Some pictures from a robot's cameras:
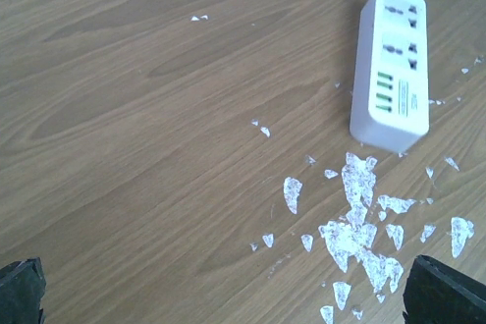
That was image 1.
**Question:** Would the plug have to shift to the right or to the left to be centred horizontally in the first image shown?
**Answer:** left

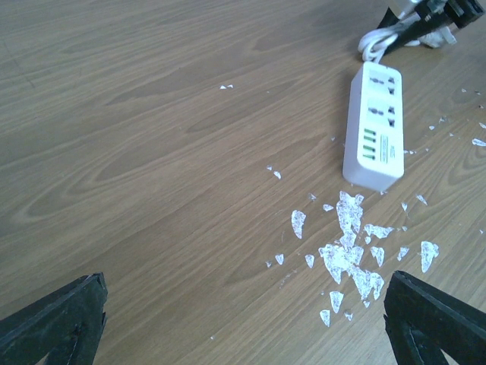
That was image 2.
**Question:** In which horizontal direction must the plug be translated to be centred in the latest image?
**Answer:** left

